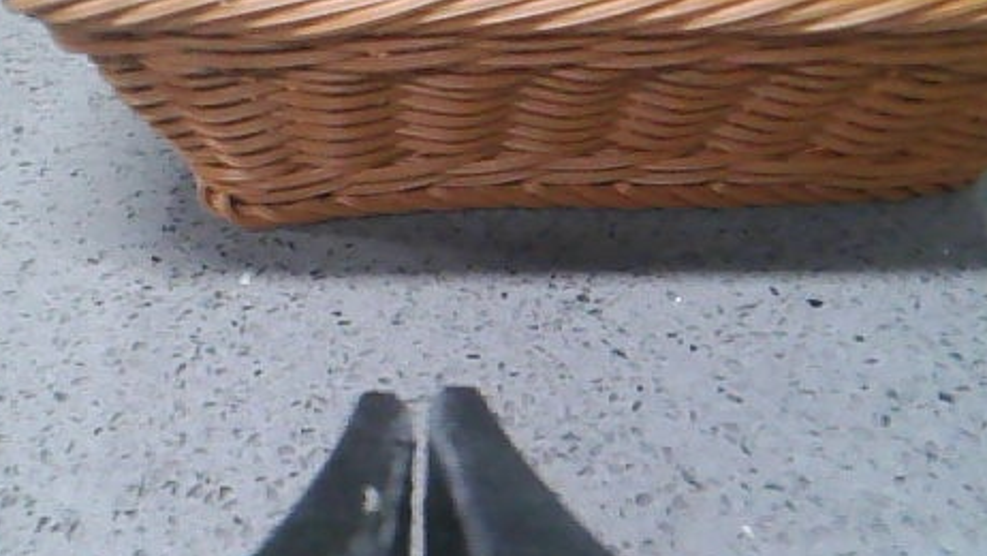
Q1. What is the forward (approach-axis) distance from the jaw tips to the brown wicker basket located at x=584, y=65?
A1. 0.084 m

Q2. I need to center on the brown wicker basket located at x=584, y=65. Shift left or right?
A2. right

